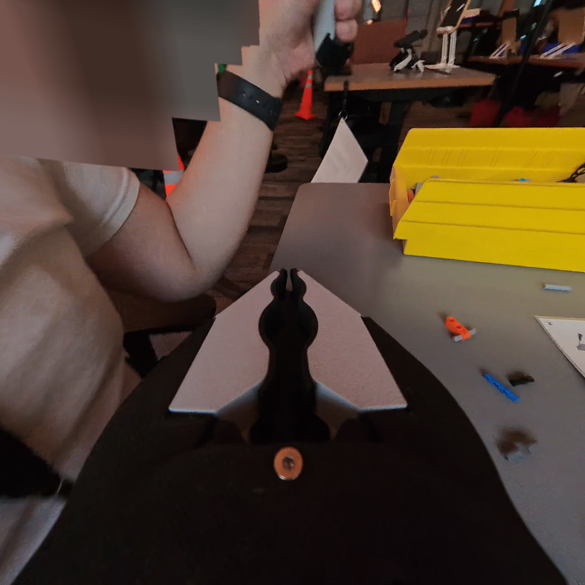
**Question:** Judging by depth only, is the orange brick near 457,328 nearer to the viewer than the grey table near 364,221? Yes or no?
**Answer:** yes

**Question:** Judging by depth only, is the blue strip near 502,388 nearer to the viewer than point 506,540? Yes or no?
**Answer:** no

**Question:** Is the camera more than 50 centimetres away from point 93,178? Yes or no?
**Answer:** no

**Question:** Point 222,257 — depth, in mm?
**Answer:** 312 millimetres

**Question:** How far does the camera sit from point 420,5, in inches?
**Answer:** 184.9 inches

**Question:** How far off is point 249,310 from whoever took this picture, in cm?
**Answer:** 10.0 centimetres

